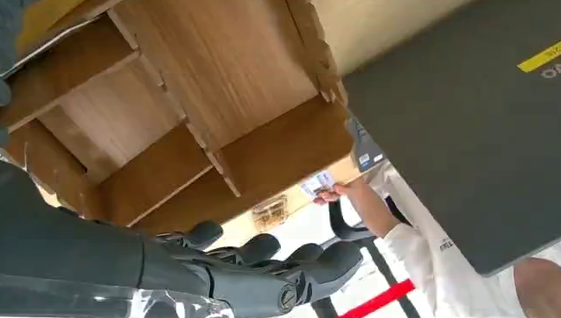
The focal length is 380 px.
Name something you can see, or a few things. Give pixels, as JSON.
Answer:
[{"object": "card", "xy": [317, 185]}]

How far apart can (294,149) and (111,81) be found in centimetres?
14.1

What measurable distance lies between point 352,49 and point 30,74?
11.34 inches

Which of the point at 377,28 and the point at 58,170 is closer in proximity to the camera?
the point at 58,170

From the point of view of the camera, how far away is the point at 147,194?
0.27m

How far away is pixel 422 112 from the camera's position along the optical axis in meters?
0.36

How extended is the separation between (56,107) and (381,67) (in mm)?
312

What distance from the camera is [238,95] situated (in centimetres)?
29.0

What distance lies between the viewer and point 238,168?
297mm

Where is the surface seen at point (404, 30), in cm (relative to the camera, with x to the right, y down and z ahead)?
(12.9, -13.5, 40.0)

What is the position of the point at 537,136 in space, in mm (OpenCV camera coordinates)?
(214, -18, 322)

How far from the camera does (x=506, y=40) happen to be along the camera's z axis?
0.38 m

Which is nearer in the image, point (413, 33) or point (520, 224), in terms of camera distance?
point (520, 224)

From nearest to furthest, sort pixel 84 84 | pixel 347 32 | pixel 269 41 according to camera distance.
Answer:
pixel 84 84, pixel 269 41, pixel 347 32

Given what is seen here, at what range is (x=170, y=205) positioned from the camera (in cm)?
30.0

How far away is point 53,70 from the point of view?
217 mm

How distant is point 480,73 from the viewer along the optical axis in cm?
36.6

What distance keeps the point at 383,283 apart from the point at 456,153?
3.34m
